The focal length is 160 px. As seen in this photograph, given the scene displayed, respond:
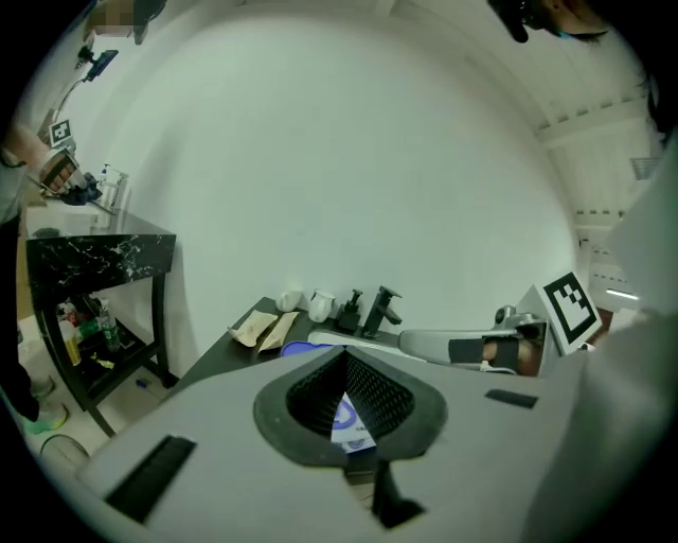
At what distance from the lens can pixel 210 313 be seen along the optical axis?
1.633ft

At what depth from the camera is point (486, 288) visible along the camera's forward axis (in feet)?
1.926

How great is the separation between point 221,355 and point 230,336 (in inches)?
2.24

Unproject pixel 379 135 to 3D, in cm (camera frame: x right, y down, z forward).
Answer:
(13.7, -47.2, 45.0)

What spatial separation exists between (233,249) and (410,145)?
709 mm

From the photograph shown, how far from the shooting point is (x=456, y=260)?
0.547 meters

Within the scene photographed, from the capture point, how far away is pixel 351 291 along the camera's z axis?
544 mm

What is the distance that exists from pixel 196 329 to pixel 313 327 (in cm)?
50.9

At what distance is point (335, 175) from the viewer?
1.557ft

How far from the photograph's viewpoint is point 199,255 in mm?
460

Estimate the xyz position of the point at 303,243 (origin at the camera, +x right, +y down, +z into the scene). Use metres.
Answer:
(-0.119, -0.088, 0.501)

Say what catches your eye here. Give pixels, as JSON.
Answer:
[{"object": "pack", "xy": [348, 420]}]

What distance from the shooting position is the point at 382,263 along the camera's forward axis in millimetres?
535

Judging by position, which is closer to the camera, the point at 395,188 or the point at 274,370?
the point at 274,370

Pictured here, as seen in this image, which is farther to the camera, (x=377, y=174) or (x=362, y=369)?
(x=377, y=174)

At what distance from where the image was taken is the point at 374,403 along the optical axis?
2.77 inches

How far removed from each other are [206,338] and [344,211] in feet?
2.398

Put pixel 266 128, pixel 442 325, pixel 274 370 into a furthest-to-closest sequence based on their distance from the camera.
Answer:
pixel 442 325
pixel 266 128
pixel 274 370
